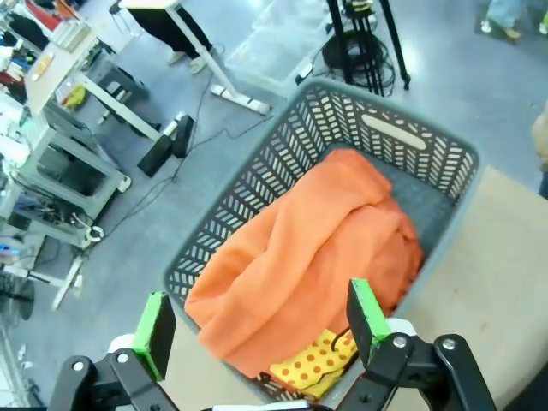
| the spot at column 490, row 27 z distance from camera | 131.1 centimeters |
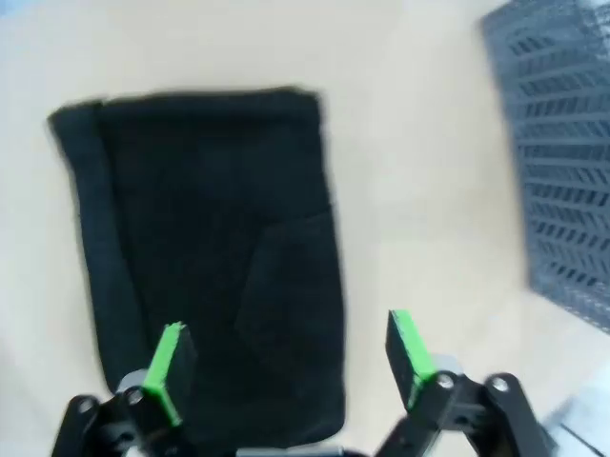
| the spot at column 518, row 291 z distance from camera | 28.7 centimeters |
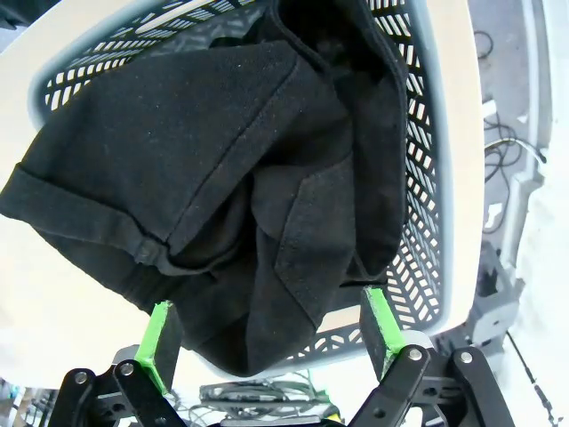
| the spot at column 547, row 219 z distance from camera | 119.9 centimeters |
